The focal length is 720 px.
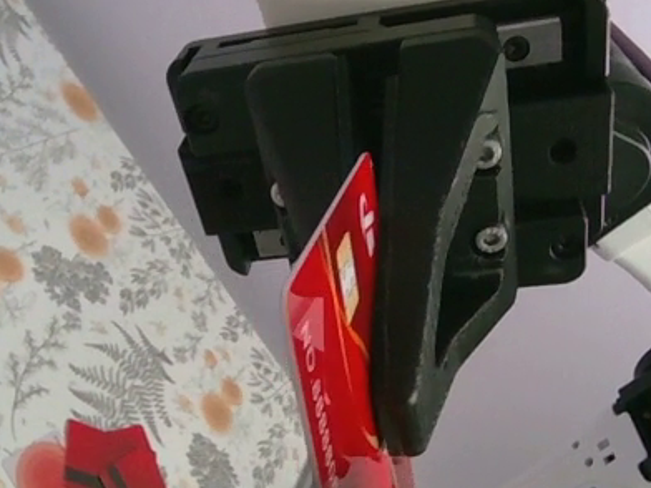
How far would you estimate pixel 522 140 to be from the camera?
166 mm

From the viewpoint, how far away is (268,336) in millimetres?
806

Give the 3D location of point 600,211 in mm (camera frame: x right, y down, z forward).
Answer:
(69, -8, 180)

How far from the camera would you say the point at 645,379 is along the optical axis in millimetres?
426

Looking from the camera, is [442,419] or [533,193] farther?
[442,419]

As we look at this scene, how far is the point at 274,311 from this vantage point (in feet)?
2.760

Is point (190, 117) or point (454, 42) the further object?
point (190, 117)

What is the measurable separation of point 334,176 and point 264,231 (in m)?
0.057

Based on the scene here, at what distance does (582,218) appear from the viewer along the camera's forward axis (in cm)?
16.9

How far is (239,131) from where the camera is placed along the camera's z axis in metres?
0.162

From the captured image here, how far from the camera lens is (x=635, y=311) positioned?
756 mm

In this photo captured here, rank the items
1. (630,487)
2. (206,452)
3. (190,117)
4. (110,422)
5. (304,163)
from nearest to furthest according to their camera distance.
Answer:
(304,163)
(190,117)
(630,487)
(110,422)
(206,452)

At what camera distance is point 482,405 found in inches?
32.68

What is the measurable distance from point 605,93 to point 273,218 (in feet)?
0.272

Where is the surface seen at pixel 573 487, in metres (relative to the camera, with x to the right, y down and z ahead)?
(0.158, 0.154, 0.449)

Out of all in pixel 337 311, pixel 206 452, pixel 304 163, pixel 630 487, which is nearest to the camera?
pixel 337 311

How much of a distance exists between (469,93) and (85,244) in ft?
1.774

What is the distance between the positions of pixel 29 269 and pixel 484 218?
1.562 ft

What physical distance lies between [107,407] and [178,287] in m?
0.187

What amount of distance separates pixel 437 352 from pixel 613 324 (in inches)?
27.74

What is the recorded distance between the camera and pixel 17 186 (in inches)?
23.10

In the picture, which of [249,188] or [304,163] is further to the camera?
[249,188]

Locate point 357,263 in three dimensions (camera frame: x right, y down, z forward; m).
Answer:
(0.005, 0.003, 0.105)
